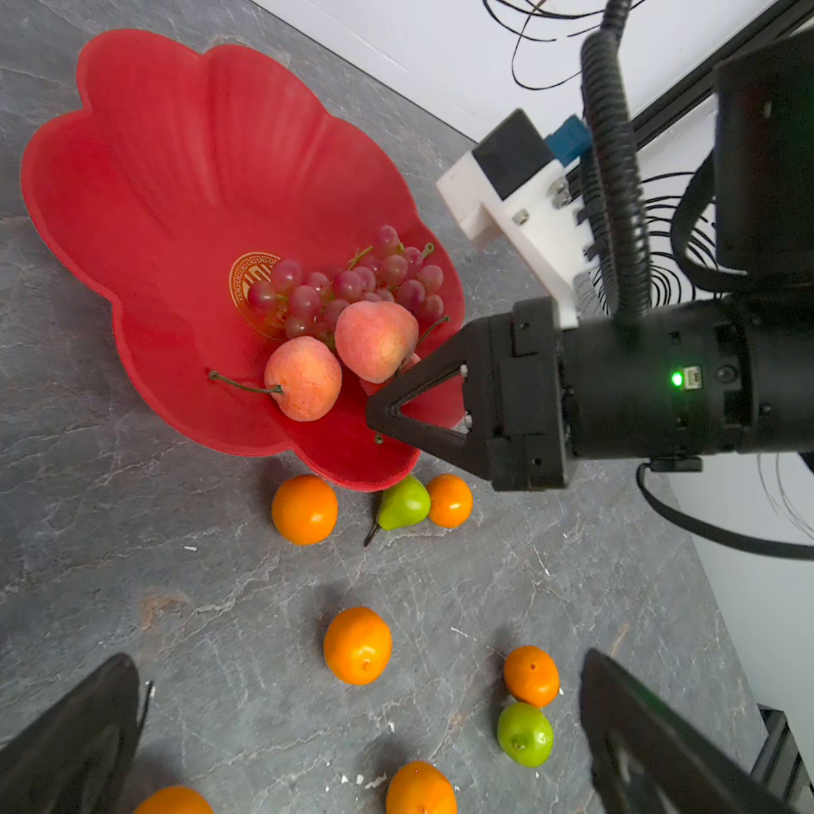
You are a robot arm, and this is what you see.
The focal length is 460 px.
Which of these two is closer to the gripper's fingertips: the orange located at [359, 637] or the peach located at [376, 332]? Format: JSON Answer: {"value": "orange"}
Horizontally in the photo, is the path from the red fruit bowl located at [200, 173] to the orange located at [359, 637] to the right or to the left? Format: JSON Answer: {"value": "right"}
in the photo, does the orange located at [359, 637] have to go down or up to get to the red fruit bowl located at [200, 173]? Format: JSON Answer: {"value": "up"}
